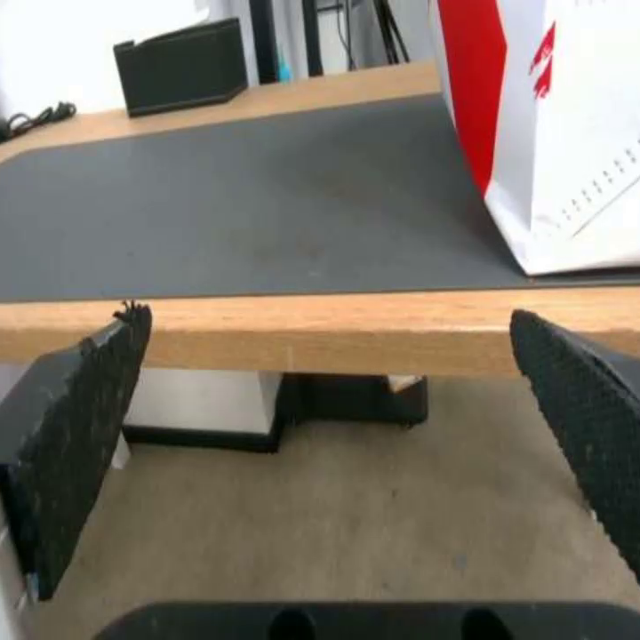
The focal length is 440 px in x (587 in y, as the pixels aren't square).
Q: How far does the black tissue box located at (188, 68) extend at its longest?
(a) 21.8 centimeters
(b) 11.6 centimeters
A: a
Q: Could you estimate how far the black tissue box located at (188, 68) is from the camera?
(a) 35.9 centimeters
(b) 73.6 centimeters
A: b
